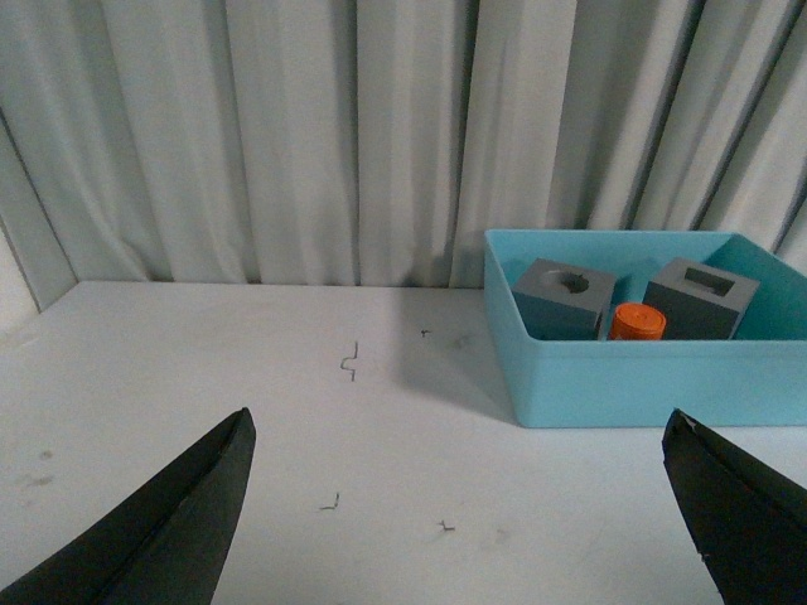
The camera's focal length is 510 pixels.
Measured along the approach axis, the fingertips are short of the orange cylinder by 32 centimeters.
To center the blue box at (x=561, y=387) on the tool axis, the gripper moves 13 centimeters to the right and 20 centimeters down.
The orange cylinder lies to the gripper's right.
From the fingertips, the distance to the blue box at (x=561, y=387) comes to 35 centimeters.
